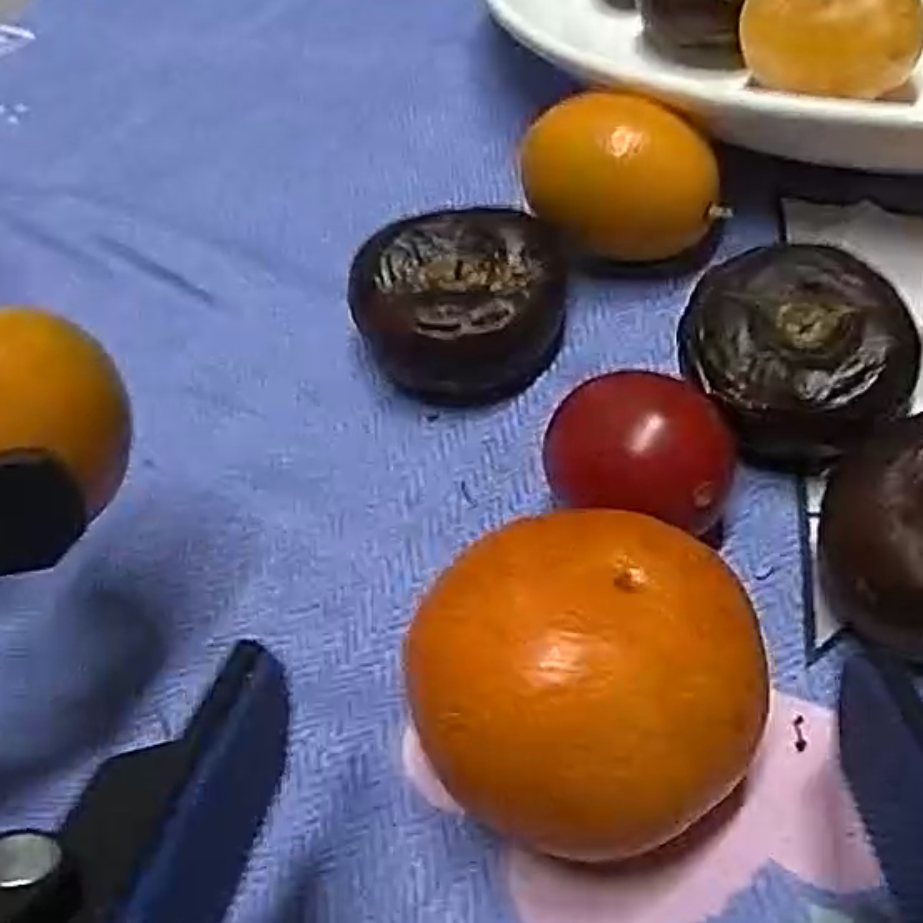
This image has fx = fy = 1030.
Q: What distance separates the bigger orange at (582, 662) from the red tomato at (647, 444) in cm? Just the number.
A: 4.8
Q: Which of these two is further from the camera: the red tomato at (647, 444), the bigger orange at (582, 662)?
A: red tomato
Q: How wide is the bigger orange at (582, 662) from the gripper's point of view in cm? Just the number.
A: 4.3
